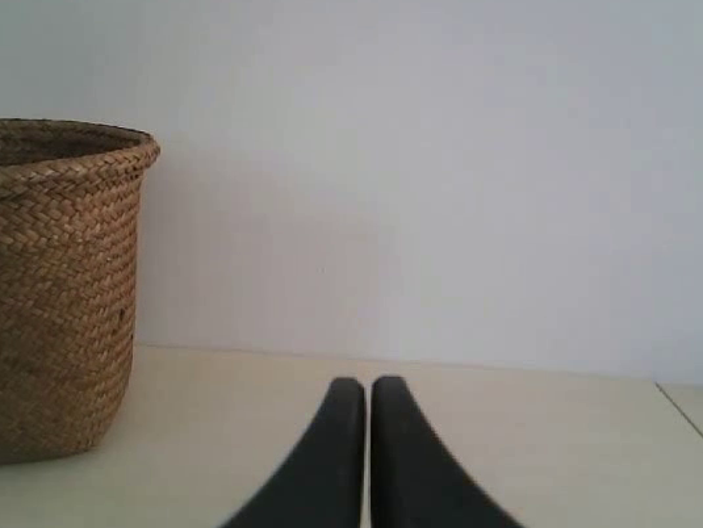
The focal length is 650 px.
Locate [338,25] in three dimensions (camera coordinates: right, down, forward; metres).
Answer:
(-0.012, -0.218, 0.588)

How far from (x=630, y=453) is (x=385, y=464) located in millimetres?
573

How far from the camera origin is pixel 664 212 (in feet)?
2.12

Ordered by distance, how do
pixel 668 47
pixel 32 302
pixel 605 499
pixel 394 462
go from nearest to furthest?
pixel 394 462 → pixel 32 302 → pixel 605 499 → pixel 668 47

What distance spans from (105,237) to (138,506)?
0.645 feet

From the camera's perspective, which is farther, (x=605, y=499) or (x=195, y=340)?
(x=195, y=340)

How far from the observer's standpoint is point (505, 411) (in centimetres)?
63.8

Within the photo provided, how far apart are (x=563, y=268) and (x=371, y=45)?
0.984 ft

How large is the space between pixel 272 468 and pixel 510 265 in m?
0.31

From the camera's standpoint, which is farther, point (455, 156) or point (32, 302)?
point (455, 156)

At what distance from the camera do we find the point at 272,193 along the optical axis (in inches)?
25.53

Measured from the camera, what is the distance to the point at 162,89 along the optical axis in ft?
2.01

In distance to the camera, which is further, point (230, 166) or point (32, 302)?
point (230, 166)

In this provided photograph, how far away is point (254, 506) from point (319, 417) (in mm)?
24

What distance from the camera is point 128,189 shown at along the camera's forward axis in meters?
0.50

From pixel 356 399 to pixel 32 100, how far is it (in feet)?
2.04

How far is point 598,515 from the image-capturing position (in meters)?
0.50

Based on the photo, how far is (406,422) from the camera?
9.7cm

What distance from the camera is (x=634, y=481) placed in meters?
0.54

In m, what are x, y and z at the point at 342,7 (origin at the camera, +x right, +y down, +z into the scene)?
(-0.008, -0.232, 0.582)

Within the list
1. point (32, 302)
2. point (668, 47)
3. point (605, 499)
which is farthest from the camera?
point (668, 47)

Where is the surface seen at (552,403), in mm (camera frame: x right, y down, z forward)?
(204, 142, 658)

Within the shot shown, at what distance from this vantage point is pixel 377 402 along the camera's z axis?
10.5cm
